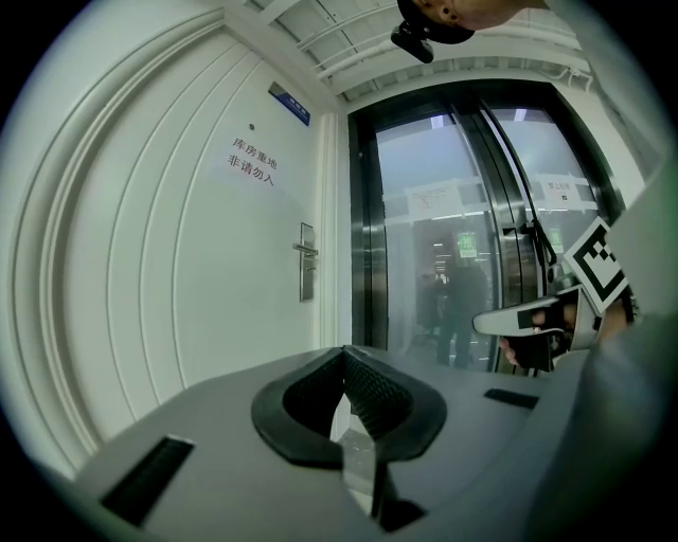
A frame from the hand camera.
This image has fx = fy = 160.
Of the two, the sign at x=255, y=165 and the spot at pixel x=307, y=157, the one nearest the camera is the sign at x=255, y=165.
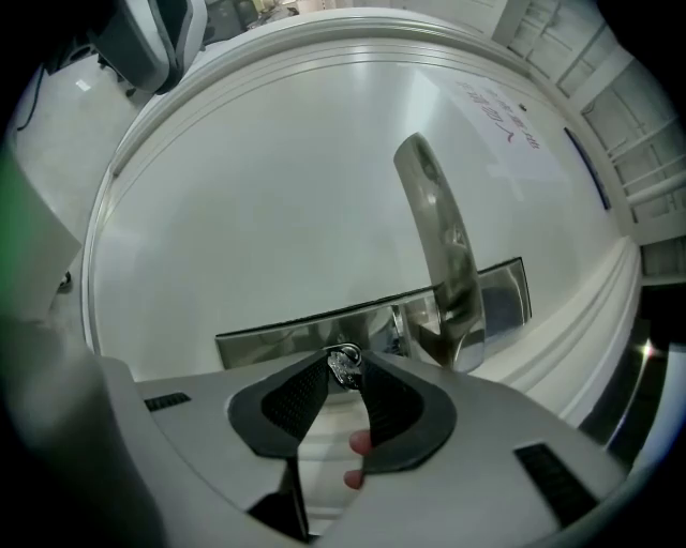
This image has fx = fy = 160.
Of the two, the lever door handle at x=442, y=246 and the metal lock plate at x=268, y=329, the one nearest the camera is the lever door handle.
